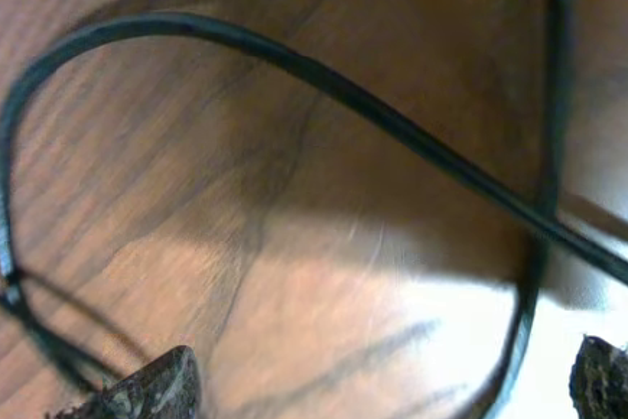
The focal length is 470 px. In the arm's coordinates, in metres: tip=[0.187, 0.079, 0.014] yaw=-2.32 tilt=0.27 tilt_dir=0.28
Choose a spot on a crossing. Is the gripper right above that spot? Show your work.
Crossing: pixel (539, 231)
Where the gripper would land: (402, 322)
Offset right in the picture ~ 0.031 m
Offset up in the picture ~ 0.028 m
Picture right, in the arm's axes = (cos(yaw), sin(yaw)) = (cos(-2.32), sin(-2.32)) = (-0.681, -0.732)
Picture up, in the arm's axes = (-sin(yaw), cos(yaw)) = (0.732, -0.681)
Move = offset right * picture right + offset up * picture up = 0.031 * (-0.681, -0.732) + 0.028 * (0.732, -0.681) = (-0.001, -0.042) m
Target = tip + move = (0.187, 0.079) + (-0.001, -0.042) = (0.186, 0.037) m
Length of the move = sqrt((-0.001)**2 + (-0.042)**2) = 0.042 m
Lined up (within 0.02 m)? 0.042 >= 0.02, so no
